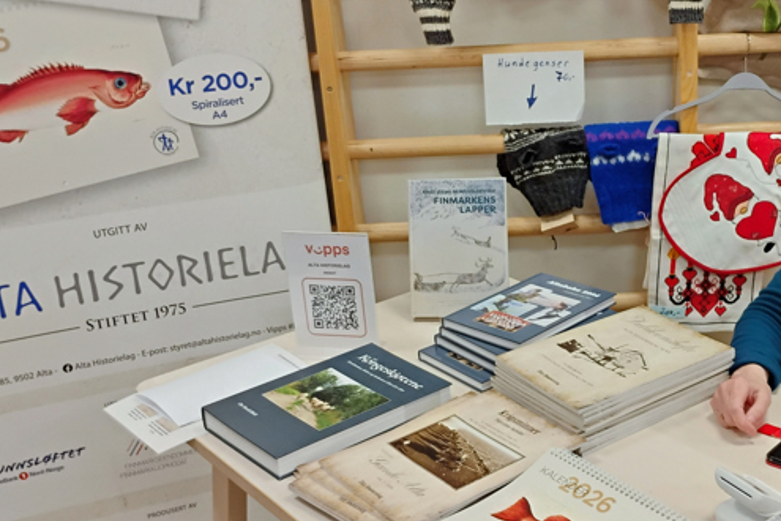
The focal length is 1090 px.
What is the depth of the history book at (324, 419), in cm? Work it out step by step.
Endpoints: (232, 447), (429, 372)
Real size ≈ 31.2 cm
Size in the image = √((429 - 232)² + (447 - 372)²) = 211 px
Distance = focal length × real size / size in the image = 1090 × 31.2 / 211 = 161.2 cm
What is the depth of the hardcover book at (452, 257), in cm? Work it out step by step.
Endpoints: (442, 178), (442, 317)
Real size ≈ 24.7 cm
Size in the image = 317 - 178 = 139 px
Distance = focal length × real size / size in the image = 1090 × 24.7 / 139 = 193.7 cm
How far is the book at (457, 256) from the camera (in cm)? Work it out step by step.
Endpoints: (441, 179), (441, 317)
Real size ≈ 24.7 cm
Size in the image = 317 - 179 = 138 px
Distance = focal length × real size / size in the image = 1090 × 24.7 / 138 = 195.1 cm
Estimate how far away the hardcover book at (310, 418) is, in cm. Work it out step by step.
Endpoints: (234, 448), (431, 372)
Real size ≈ 31.4 cm
Size in the image = √((431 - 234)² + (448 - 372)²) = 211 px
Distance = focal length × real size / size in the image = 1090 × 31.4 / 211 = 162.2 cm
